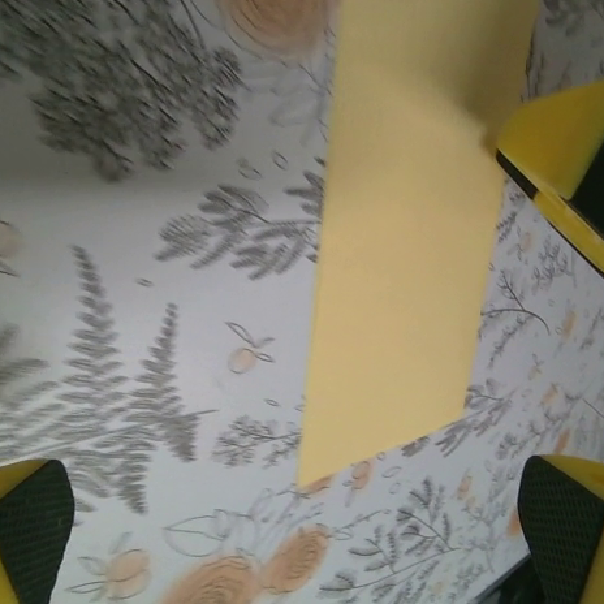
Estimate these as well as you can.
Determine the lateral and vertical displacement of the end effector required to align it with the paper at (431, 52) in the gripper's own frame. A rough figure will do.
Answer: 0.05 m to the right and 0.07 m up
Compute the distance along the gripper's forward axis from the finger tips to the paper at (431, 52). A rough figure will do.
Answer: Around 0.11 m
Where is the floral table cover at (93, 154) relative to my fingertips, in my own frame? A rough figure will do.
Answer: 0.04 m to the left, 0.05 m up and 0.04 m forward
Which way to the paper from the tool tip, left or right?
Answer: Right
